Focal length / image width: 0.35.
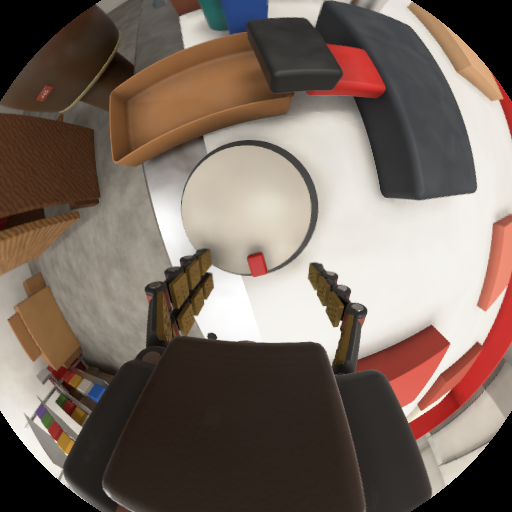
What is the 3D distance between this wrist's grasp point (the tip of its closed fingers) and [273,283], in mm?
72

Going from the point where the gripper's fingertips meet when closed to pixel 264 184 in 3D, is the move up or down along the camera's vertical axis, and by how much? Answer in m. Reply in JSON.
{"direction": "up", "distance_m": 0.083}

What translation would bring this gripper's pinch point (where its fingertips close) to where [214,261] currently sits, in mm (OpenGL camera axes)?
(-47, 13, -15)

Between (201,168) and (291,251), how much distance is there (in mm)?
121

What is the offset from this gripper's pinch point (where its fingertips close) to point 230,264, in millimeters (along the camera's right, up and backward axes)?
(-29, 10, -13)

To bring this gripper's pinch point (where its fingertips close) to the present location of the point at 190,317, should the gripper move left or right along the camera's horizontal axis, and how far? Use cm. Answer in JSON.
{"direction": "left", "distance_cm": 5.4}

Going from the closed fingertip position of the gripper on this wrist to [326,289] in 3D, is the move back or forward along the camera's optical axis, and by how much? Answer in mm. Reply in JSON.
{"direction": "back", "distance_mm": 41}

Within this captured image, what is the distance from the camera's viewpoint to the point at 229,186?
0.509 ft

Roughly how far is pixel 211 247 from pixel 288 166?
108mm

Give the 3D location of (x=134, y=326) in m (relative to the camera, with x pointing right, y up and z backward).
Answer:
(-1.285, -0.746, -1.503)

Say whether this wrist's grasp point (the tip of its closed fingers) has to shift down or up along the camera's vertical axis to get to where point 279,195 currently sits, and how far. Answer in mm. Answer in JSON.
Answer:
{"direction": "up", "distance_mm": 73}

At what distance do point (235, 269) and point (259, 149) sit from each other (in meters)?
0.12

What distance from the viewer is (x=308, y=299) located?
241mm

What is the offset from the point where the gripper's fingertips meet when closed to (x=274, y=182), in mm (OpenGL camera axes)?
(13, 85, 15)

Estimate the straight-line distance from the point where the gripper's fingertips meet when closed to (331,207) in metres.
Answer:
0.12

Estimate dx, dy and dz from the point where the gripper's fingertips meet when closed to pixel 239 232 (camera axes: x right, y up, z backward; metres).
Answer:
(-0.019, 0.041, 0.000)

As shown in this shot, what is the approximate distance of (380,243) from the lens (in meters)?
0.21

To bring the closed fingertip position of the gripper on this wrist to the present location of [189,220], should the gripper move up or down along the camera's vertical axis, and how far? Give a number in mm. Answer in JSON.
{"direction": "up", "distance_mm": 54}

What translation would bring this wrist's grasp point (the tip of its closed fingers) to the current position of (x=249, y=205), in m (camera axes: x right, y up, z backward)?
(-0.010, 0.064, 0.009)

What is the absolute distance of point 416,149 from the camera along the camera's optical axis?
107 mm
